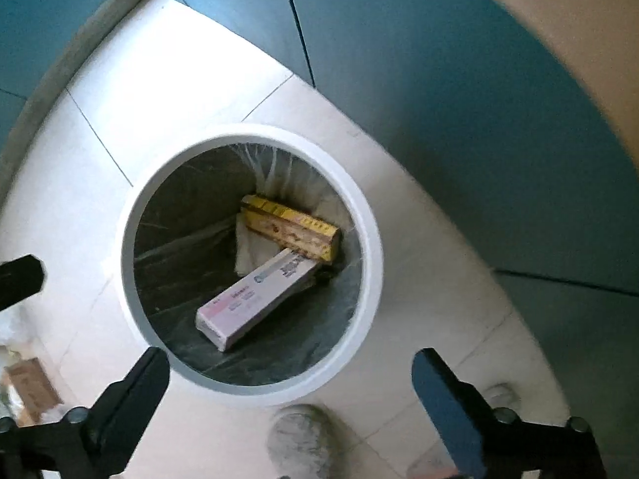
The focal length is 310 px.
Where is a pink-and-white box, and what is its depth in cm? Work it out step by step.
Position in the image: (258, 298)
Endpoints: (245, 276), (272, 312)
Size in pixels = √((272 - 245)² + (312 - 276)²) = 45 px
Real size ≈ 4.6 cm
Distance = focal length · real size / size in pixels = 310 · 4.6 / 45 = 31.7 cm
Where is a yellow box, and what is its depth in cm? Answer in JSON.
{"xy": [292, 226], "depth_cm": 32.7}
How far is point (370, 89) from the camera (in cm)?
25.2
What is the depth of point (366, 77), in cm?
23.3
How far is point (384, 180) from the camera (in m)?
0.399
